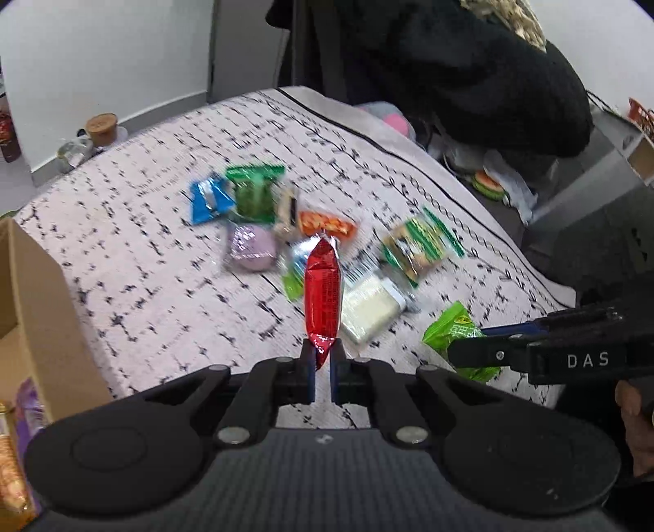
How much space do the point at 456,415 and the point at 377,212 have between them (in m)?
0.27

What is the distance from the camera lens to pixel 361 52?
0.34 metres

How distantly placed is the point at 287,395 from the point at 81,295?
22.7 cm

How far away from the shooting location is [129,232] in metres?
0.25

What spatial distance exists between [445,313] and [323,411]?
10.5 cm

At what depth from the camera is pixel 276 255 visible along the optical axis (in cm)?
24.8

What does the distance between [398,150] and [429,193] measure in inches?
2.98

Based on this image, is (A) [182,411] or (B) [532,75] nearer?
(A) [182,411]

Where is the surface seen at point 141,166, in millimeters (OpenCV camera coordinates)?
(-211, -125, 292)

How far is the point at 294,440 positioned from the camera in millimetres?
57

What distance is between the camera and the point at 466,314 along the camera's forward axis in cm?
18.0

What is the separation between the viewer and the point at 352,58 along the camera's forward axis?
1.111 feet

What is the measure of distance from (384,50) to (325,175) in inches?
8.32

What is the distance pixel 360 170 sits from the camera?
0.34m

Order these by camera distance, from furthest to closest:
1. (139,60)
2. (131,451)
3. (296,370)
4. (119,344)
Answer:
(139,60), (119,344), (296,370), (131,451)

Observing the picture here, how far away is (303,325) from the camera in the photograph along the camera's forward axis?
235 mm

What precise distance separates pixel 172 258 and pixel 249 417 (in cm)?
21.5

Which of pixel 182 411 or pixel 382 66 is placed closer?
pixel 182 411

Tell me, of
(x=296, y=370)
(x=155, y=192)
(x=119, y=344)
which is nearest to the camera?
(x=296, y=370)

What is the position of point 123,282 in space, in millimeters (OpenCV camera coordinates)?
(-171, 8, 220)

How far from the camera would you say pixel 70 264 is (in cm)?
21.4

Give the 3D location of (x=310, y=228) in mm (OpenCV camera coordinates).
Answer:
(-10, -39, 261)

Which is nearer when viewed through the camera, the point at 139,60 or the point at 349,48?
the point at 349,48
